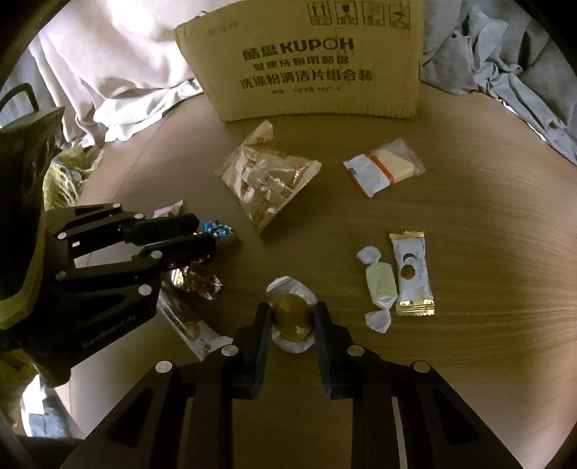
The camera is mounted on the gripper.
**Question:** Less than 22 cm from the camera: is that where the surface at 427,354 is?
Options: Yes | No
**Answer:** Yes

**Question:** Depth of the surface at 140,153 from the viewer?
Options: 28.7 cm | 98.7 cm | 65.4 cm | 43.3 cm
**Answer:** 28.7 cm

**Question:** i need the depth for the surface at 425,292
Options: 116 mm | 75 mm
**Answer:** 116 mm

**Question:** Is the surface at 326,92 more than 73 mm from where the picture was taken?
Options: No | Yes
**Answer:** Yes

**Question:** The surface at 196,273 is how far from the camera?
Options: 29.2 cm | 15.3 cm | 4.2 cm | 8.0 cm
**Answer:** 15.3 cm

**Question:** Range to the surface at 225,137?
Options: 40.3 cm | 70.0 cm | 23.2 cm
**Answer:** 23.2 cm

